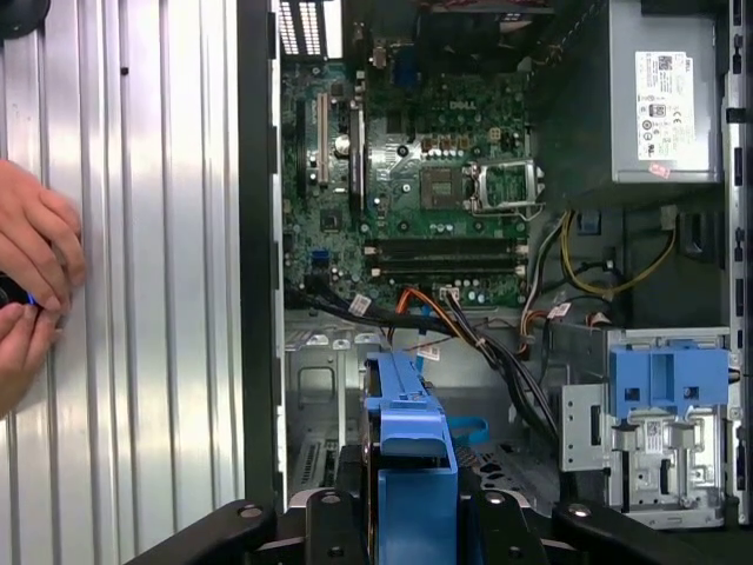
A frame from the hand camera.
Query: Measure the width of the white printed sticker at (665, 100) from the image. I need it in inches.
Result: 1.6 in
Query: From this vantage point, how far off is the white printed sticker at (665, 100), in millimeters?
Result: 332 mm
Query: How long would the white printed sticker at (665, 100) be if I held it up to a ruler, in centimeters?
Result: 7.7 cm
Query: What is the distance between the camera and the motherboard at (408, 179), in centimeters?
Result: 46.6 cm
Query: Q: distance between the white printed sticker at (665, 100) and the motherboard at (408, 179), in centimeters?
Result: 22.2 cm
